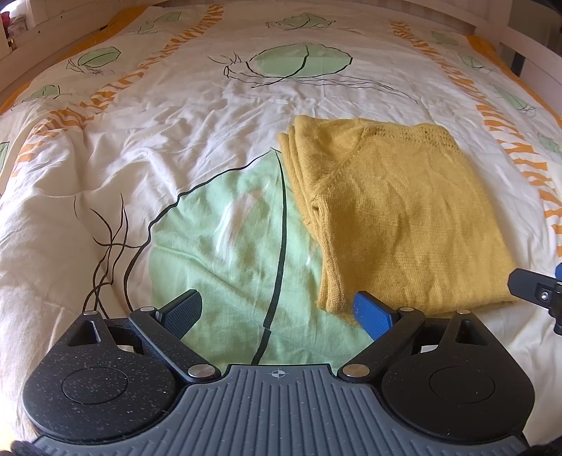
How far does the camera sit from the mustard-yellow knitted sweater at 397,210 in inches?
7.4 inches.

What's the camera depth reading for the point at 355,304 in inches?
5.2 inches.

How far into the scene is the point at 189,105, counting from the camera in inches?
14.3 inches.

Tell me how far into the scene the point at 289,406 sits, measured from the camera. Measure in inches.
1.9 inches.

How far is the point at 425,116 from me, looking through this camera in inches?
13.2 inches.

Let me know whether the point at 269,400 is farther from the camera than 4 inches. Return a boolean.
False

